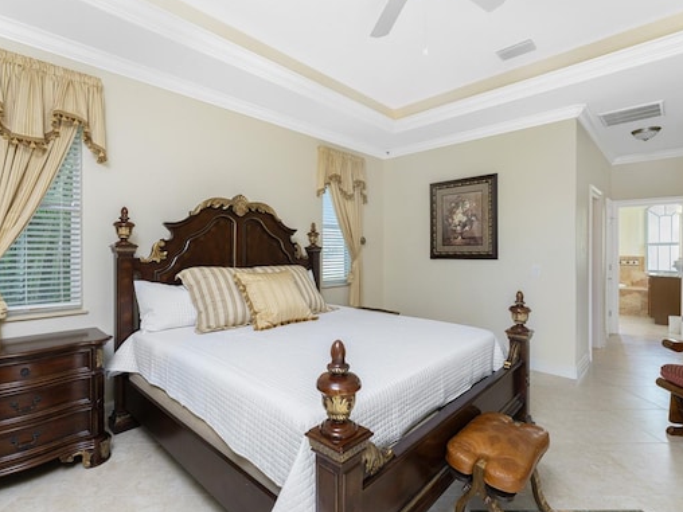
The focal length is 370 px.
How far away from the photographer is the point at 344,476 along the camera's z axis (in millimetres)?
1188

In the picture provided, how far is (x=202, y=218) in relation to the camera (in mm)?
3142

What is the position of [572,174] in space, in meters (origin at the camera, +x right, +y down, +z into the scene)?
(2.30, -0.82, 3.74)

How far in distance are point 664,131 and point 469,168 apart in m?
2.25

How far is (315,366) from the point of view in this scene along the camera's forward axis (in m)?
1.83

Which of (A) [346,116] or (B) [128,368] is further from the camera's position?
(A) [346,116]

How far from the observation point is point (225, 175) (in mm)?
3472

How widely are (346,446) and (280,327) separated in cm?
161

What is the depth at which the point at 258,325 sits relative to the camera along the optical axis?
262cm

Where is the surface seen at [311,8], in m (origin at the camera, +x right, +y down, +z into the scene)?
(-0.21, -1.72, 2.52)

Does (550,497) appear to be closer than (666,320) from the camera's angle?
Yes

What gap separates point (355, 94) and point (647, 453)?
373 centimetres

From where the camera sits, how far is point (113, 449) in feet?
7.84

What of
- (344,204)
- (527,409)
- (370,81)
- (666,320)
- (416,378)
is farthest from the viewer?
(666,320)

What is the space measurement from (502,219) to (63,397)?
165 inches

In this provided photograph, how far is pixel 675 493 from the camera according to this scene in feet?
6.82

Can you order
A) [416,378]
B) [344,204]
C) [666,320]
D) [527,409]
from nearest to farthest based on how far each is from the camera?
[416,378] → [527,409] → [344,204] → [666,320]

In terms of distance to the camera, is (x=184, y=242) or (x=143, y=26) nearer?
(x=143, y=26)

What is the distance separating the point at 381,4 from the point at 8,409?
10.8 feet

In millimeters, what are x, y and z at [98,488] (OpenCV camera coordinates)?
(-1317, 1256, 2012)

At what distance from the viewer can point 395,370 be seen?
1792 mm

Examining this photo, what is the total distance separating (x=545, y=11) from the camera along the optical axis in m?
2.57

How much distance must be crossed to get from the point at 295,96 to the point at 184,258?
1782 millimetres
